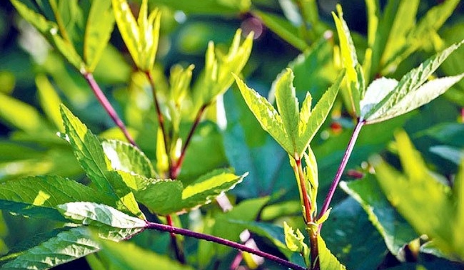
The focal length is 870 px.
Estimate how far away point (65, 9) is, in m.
0.659
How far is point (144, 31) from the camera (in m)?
0.626
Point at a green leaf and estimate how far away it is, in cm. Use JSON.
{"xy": [97, 163], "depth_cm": 52.0}
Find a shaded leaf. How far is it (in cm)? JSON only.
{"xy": [381, 213], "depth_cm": 58.9}
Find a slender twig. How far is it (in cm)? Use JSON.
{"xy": [340, 168], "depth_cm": 52.6}
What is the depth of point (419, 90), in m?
0.532
